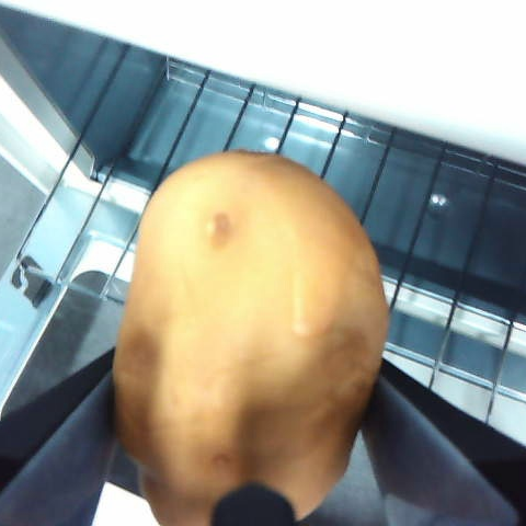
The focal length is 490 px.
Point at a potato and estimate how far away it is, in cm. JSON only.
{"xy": [251, 333], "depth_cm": 8.5}
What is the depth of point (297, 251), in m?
0.09
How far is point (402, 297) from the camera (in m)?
0.23
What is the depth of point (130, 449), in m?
0.10
